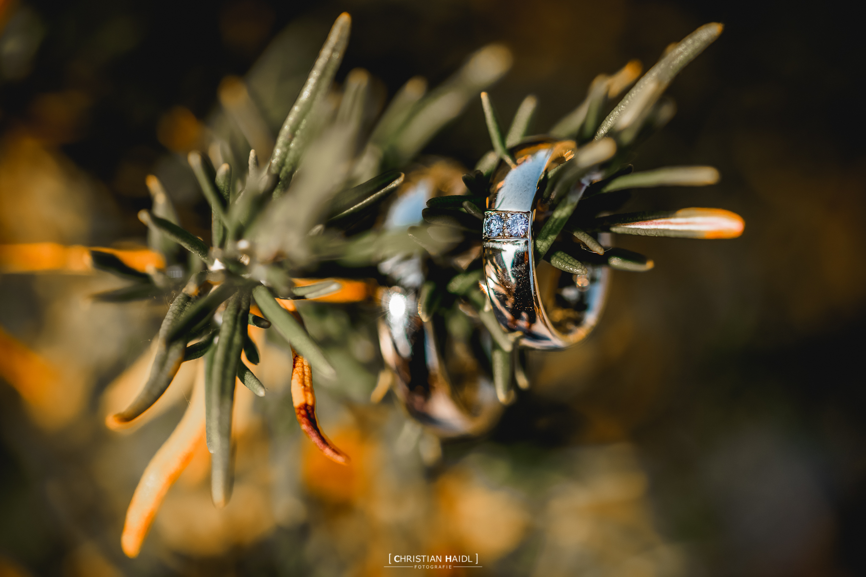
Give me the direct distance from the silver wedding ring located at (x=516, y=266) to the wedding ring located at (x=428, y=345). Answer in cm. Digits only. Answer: 1.6
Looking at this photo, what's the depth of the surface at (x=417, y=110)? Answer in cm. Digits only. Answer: 6.6
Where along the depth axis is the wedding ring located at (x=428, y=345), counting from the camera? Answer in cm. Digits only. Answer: 5.0
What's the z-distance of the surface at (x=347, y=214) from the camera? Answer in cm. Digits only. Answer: 4.5
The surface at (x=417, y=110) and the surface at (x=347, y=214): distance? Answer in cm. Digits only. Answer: 2.8
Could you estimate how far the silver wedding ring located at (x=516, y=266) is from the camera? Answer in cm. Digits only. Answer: 3.9
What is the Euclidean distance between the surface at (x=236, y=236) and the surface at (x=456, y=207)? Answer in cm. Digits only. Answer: 2.0
